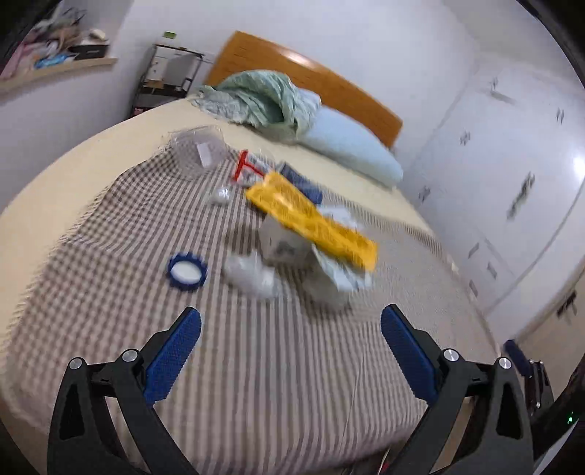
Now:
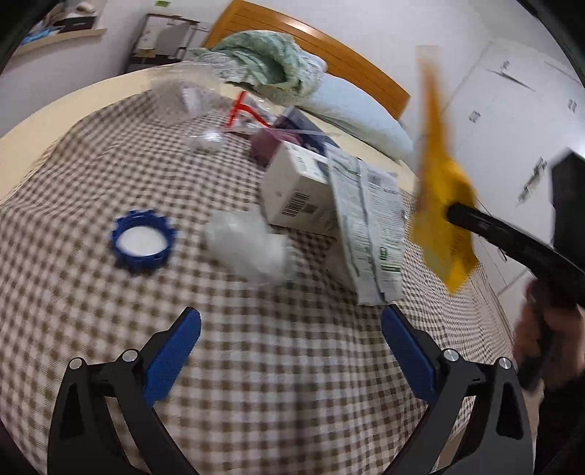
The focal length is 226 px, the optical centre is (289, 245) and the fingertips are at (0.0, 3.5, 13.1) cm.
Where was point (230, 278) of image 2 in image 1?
[240, 295]
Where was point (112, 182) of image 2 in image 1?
[155, 229]
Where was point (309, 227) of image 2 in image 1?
[293, 262]
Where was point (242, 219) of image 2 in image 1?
[247, 257]
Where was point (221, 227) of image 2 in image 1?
[234, 263]
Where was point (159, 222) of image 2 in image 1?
[195, 260]
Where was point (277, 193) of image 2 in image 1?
[270, 239]
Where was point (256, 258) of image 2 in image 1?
[256, 282]
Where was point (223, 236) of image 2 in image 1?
[236, 269]
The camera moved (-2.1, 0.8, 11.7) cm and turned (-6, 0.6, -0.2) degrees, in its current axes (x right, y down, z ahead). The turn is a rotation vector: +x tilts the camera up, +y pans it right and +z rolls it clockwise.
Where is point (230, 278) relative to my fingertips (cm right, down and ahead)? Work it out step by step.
Same point in image 1: (240, 295)
Lens distortion: small
Without the rotation = (240, 295) rotated by (6, -0.6, 0.2) degrees = (238, 271)
Parallax in x = 238 - 230 = 8 px, too small to triangulate
Depth ≈ 17.0 cm
Right of the camera ≈ -4.6 cm
Down from the camera ≈ 2.6 cm
Offset = (right, down, depth) - fingertips = (-4.6, 2.6, 17.0) - (0.0, 3.5, 13.1) = (-4.6, -0.9, 3.9) cm
Between the fingers? no
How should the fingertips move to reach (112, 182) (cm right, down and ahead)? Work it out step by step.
Same point in image 1: (155, 229)
Lens distortion: too large to triangulate
Depth ≈ 16.4 cm
Right of the camera ≈ -17.5 cm
Down from the camera ≈ -6.2 cm
Offset = (right, down, depth) - fingertips = (-17.5, -6.2, 16.4) - (0.0, 3.5, 13.1) = (-17.5, -9.7, 3.3) cm
Between the fingers? no
